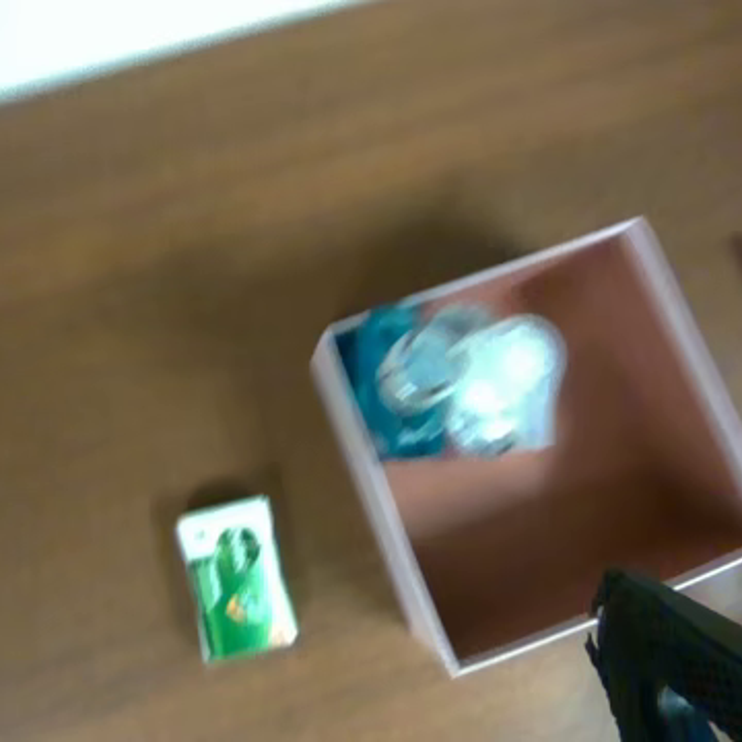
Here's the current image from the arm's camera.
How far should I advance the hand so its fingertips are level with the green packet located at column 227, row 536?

About 25.2 cm.

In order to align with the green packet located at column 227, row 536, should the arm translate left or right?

Left.

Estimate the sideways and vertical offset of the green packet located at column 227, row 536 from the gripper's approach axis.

Left by 3.3 cm; down by 19.8 cm.

